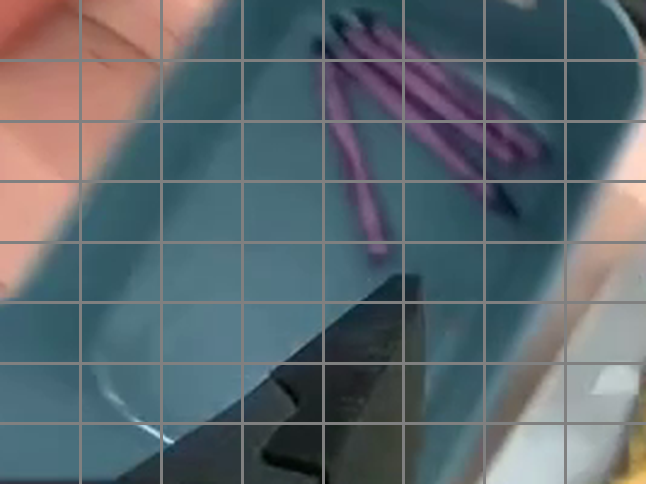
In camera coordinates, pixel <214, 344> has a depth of 298 mm.
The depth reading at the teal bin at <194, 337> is 299 mm.
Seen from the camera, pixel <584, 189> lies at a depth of 220 mm.
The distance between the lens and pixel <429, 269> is 286 mm.
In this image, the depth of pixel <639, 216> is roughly 277 mm.
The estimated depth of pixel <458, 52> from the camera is 290 mm.
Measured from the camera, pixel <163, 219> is 302 mm away.
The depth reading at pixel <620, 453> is 265 mm.
